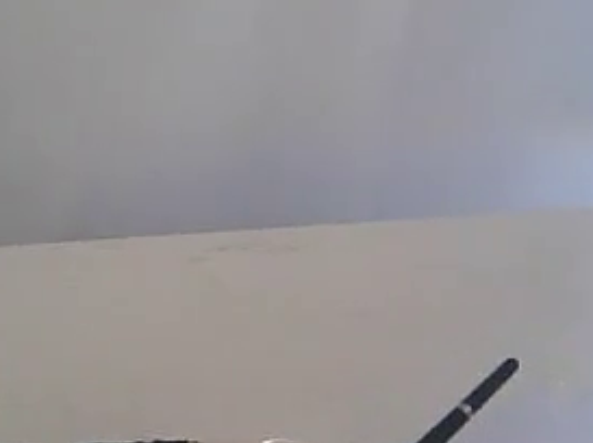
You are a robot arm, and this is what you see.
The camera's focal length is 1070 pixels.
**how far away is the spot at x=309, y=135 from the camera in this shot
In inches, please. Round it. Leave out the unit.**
33

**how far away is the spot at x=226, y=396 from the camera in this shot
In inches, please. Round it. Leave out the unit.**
23

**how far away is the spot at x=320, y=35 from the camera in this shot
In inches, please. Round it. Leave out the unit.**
31

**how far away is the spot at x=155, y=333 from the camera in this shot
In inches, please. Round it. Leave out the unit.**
26

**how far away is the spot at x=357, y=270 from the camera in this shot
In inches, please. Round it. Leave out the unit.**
31

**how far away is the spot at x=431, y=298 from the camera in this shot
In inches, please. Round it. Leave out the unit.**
30

